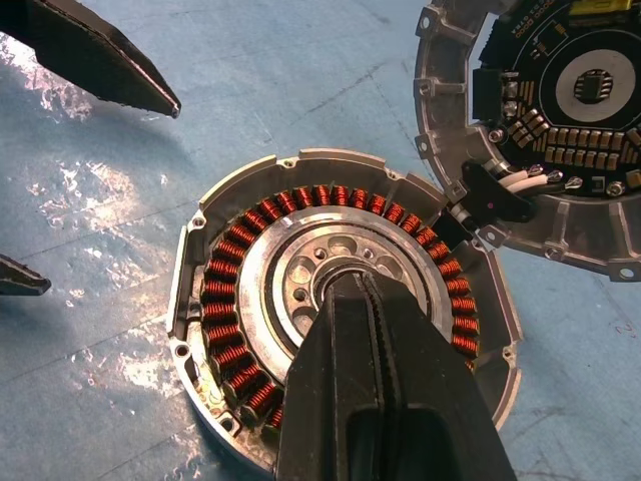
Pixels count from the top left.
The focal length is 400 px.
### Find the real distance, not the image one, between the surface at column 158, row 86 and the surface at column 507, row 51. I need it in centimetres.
approx 11.2 cm

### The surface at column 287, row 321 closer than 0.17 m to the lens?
Yes.

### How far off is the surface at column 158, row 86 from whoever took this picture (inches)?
Somewhere near 5.5 in.

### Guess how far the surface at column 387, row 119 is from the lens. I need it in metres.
I'd estimate 0.199 m.

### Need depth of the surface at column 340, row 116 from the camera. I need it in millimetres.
Roughly 193 mm from the viewpoint.

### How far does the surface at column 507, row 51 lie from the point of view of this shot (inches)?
Roughly 3.9 in from the viewpoint.

